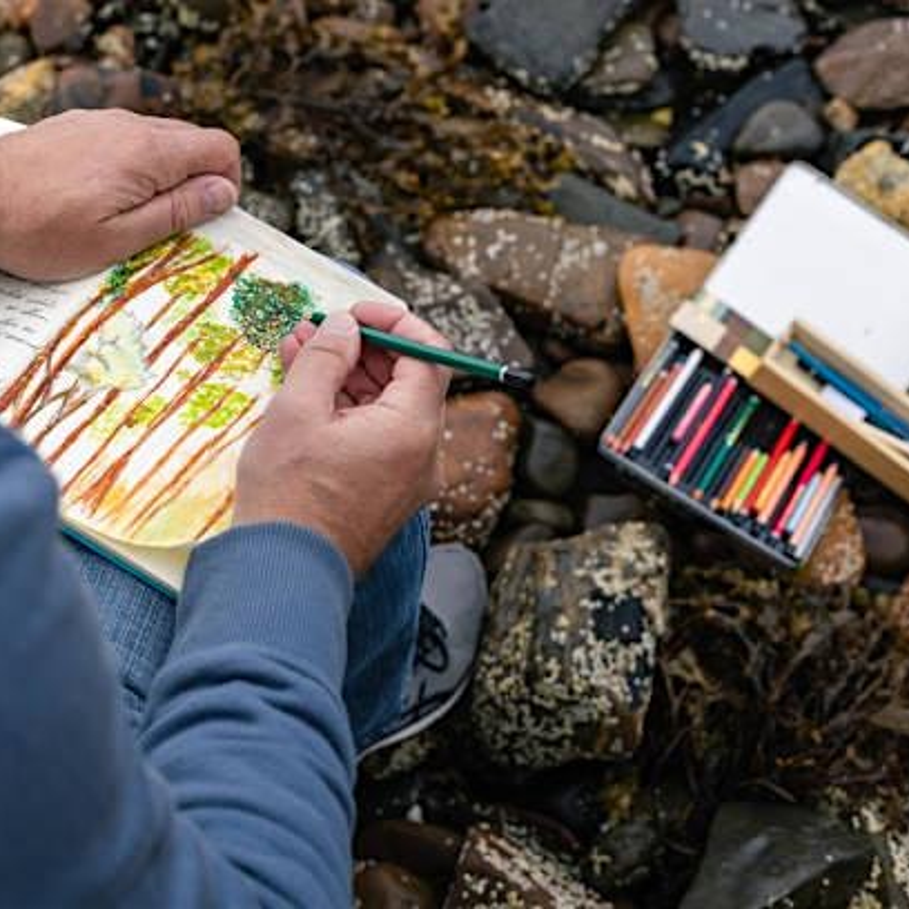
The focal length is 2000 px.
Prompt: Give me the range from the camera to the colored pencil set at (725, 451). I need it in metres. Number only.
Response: 1.61

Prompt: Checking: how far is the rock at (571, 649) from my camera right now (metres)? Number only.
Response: 1.55

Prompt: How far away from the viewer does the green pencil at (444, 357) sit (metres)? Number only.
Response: 1.21

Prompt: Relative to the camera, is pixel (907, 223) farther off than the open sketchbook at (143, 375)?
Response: yep

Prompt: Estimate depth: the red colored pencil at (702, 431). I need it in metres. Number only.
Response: 1.61

